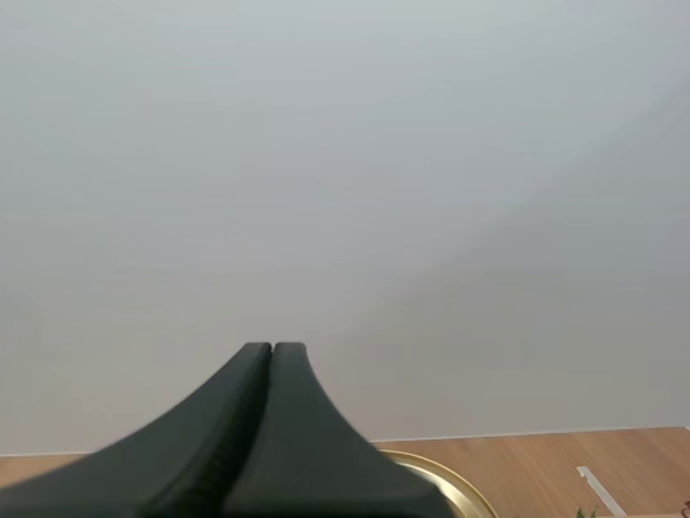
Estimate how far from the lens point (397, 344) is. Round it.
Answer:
I'd say 55 cm.
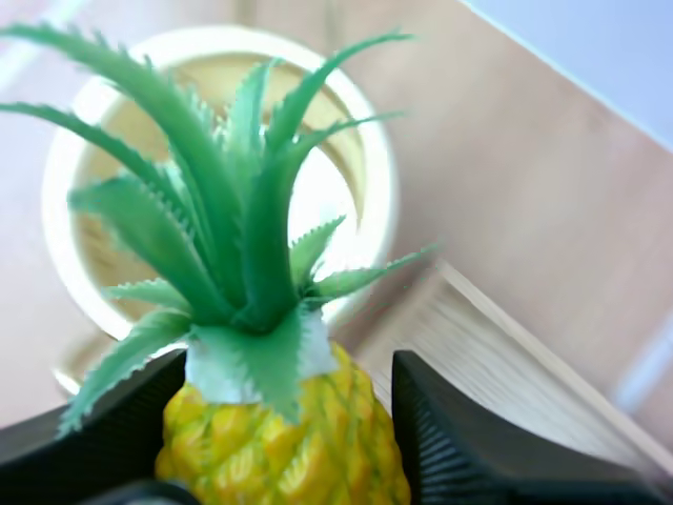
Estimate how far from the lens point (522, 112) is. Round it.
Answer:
I'd say 26 cm.
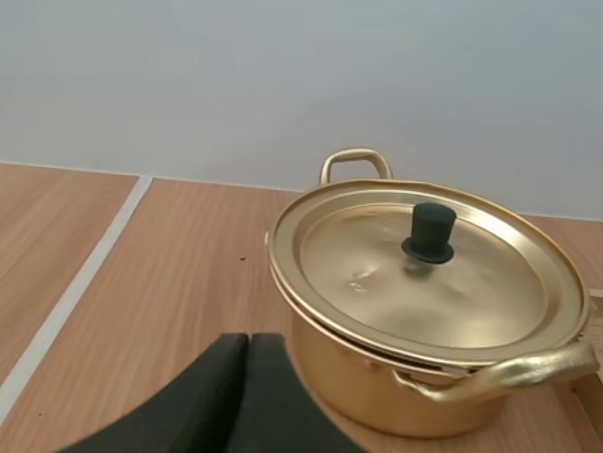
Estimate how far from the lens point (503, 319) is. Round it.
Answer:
I'd say 25 cm.
